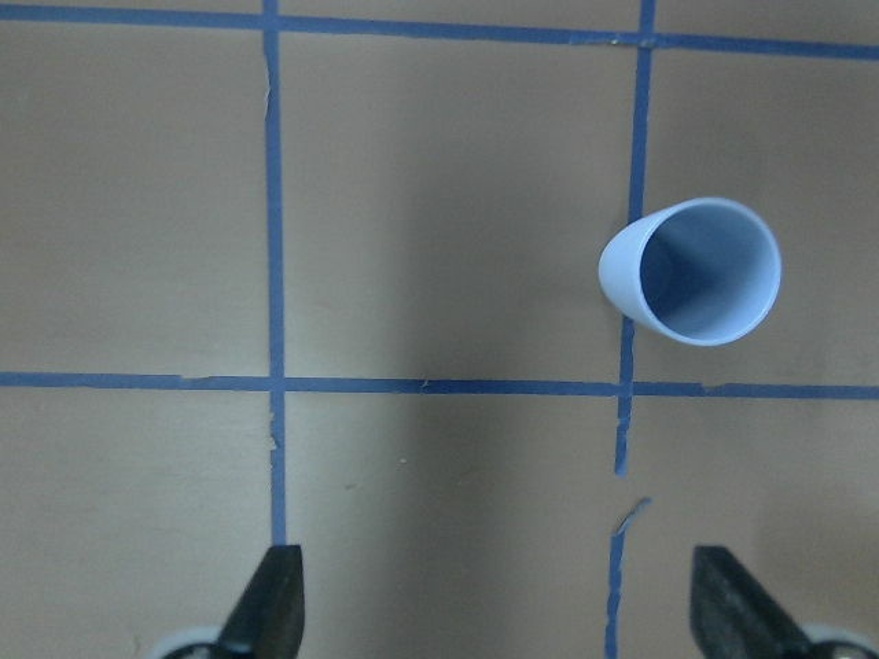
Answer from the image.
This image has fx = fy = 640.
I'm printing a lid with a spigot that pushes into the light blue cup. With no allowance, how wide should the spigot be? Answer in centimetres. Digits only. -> 8
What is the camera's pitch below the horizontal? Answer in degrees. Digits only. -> 82
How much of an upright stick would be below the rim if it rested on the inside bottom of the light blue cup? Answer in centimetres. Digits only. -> 9
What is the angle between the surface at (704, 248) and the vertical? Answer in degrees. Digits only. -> 16
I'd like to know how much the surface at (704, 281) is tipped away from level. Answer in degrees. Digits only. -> 73
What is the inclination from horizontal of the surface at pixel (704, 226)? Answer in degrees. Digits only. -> 77
